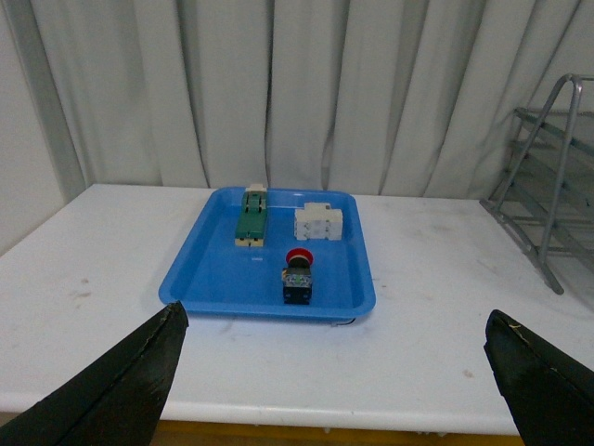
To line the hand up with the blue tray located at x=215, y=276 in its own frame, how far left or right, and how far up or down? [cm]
Left 12.2 centimetres and down 25.0 centimetres.

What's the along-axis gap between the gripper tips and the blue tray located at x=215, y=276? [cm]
Approximately 34.1 centimetres.

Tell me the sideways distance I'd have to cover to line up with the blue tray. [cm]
Left 12.2 centimetres.

